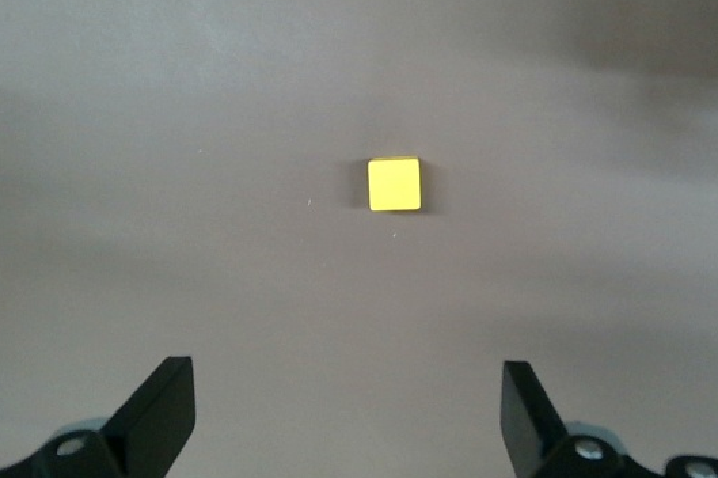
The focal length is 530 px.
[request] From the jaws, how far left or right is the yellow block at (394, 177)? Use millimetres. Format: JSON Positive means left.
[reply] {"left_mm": -21}
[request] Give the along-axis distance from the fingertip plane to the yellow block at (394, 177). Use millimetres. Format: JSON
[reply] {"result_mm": 358}
